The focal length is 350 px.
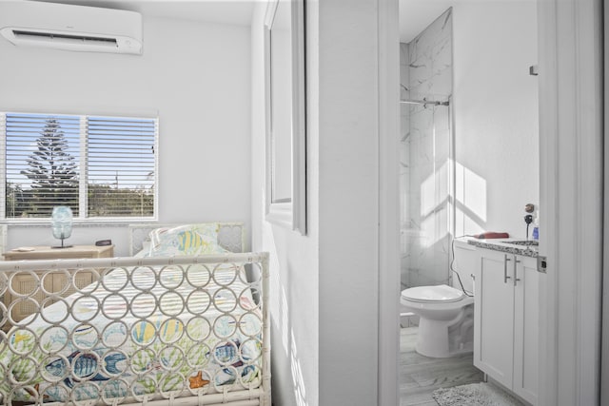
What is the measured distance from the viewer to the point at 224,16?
3.28m

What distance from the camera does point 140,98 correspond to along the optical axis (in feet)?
10.8

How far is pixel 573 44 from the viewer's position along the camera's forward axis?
1.05m

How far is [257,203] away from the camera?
9.09 feet

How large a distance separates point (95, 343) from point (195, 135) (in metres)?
2.34

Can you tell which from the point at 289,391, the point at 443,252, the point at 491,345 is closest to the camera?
the point at 289,391

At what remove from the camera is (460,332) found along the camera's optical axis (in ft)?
7.94

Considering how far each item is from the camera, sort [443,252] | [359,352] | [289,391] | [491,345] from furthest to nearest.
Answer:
[443,252]
[491,345]
[289,391]
[359,352]

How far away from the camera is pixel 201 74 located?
11.2 ft

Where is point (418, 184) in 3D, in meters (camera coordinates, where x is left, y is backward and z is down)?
(-1.04, -3.20, -0.16)

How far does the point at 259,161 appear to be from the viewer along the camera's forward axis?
8.64 feet

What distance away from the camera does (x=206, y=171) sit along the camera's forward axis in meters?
3.43

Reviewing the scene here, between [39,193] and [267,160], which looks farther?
[39,193]

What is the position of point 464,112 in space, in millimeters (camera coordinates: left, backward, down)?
(-1263, -2768, -712)

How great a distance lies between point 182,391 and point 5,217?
2756 millimetres

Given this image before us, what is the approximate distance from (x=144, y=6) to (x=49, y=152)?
157 cm

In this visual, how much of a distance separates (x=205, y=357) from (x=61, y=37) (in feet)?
9.69

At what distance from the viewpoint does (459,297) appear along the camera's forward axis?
7.85 ft

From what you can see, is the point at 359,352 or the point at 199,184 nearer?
the point at 359,352

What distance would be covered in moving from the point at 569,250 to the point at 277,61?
1382mm

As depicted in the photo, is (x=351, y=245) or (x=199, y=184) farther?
(x=199, y=184)

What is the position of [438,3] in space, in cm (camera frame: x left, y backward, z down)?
(-110, -289, -164)

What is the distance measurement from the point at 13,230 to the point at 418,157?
12.1 feet
